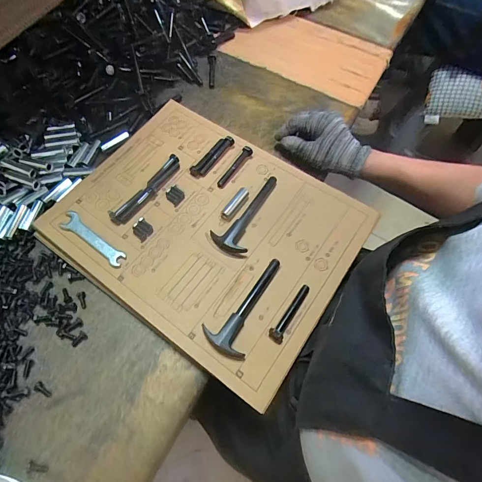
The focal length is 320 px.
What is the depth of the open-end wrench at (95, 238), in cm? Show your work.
Edge pixels: (66, 215), (125, 259)
True size across the view ~ 9.7 cm
Size in pixels = sqrt((125 - 66)**2 + (259 - 215)**2) = 74 px
Depth = focal length * true size / size in pixels = 320 * 9.7 / 74 = 41.9 cm
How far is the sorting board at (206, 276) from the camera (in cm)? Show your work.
Edge pixels: (36, 218), (271, 401)
True size across the view ~ 39.1 cm
Size in pixels = sqrt((271 - 36)**2 + (401 - 218)**2) = 298 px
Depth = focal length * true size / size in pixels = 320 * 39.1 / 298 = 42.0 cm
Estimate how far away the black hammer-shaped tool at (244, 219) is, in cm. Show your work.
Edge pixels: (211, 240), (276, 181)
True size across the view ~ 11.9 cm
Size in pixels = sqrt((276 - 211)**2 + (240 - 181)**2) = 88 px
Depth = focal length * true size / size in pixels = 320 * 11.9 / 88 = 43.3 cm
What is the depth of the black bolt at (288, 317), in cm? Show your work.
Edge pixels: (304, 284), (274, 342)
True size across the view ~ 7.6 cm
Size in pixels = sqrt((304 - 274)**2 + (342 - 284)**2) = 65 px
Depth = focal length * true size / size in pixels = 320 * 7.6 / 65 = 37.4 cm
